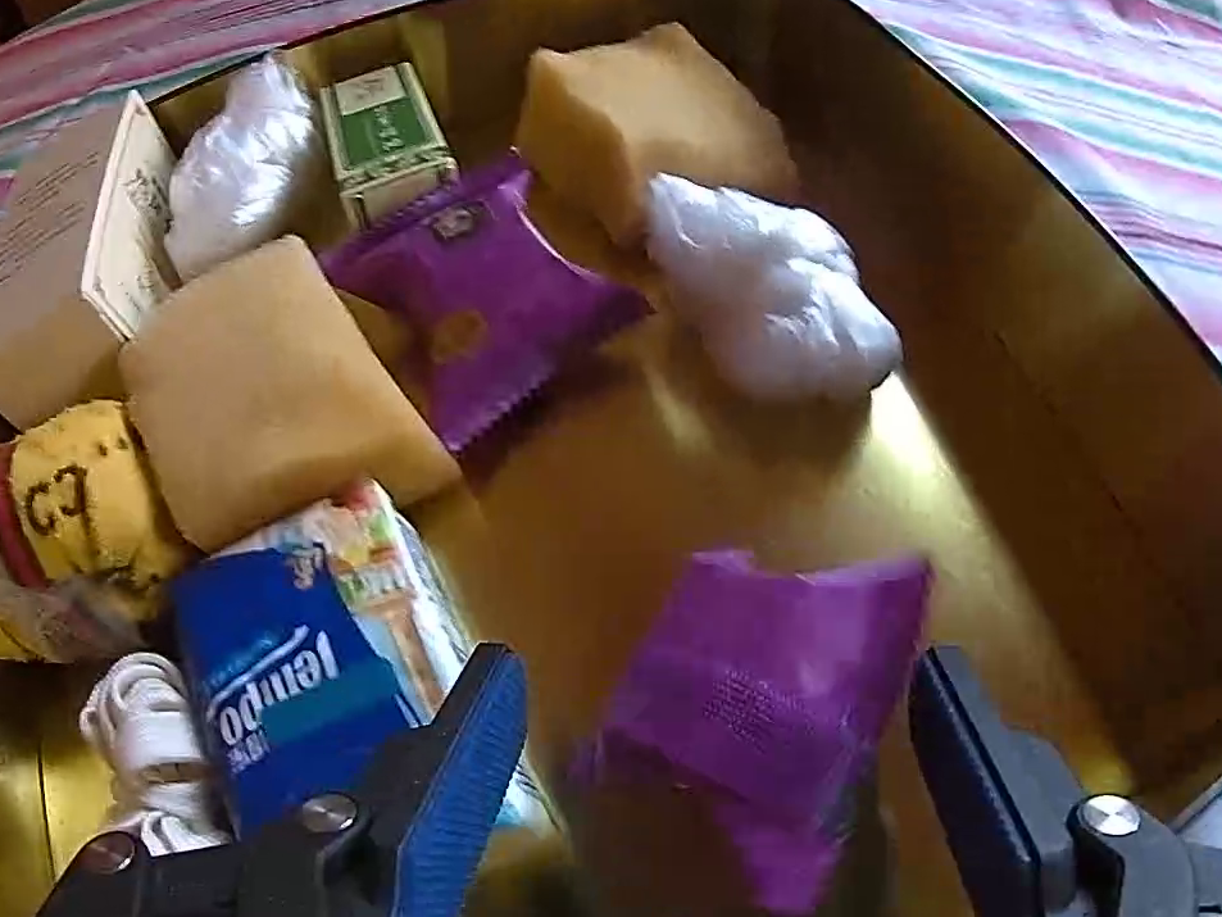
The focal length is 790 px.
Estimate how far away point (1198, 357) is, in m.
0.139
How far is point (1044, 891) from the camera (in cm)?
6.4
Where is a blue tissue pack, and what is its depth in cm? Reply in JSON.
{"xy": [286, 695], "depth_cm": 11.8}
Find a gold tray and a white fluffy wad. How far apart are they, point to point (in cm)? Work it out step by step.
Gold tray: pixel (1184, 439), depth ≈ 14.9 cm
White fluffy wad: pixel (773, 298), depth ≈ 16.6 cm
Gap across the image ≈ 9.4 cm
Depth gap = 16.6 - 14.9 = 1.7 cm
Distance = √(gap across the image² + depth gap²) = √(9.4² + 1.7²) = 9.6 cm
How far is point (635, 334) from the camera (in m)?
0.202
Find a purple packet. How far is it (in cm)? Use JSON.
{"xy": [761, 708], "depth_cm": 12.0}
